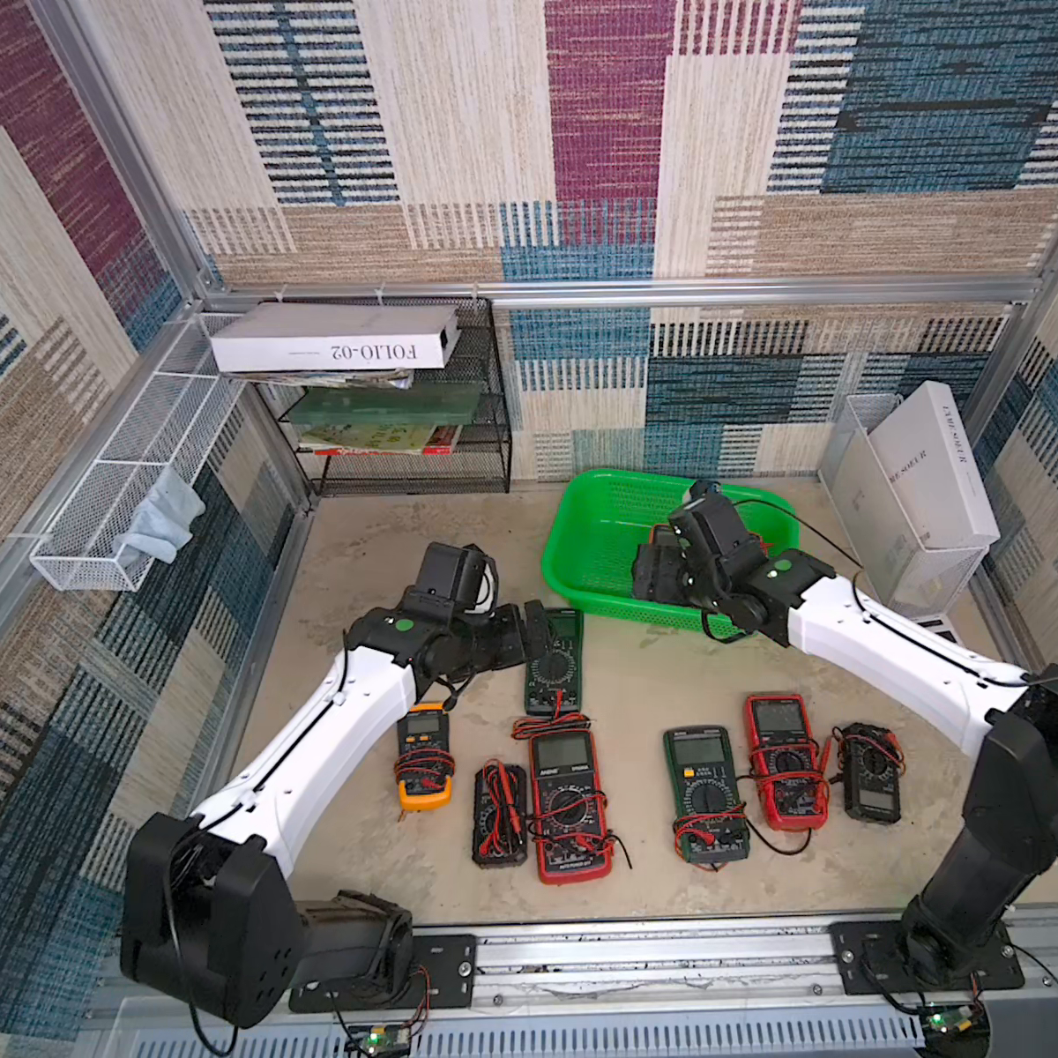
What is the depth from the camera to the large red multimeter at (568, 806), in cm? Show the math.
Actual size ≈ 9.5 cm
Edges: (530, 811), (607, 802)
Size in pixels = √((607 - 530)² + (811 - 802)²) = 78 px
Focal length ≈ 670 px
Distance = focal length · actual size / size in pixels = 670 · 9.5 / 78 = 81.6 cm
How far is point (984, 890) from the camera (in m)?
0.567
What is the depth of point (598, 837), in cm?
80.8
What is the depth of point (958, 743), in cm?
49.1
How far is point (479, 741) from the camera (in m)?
0.927
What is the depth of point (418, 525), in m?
1.180
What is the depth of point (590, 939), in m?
0.784
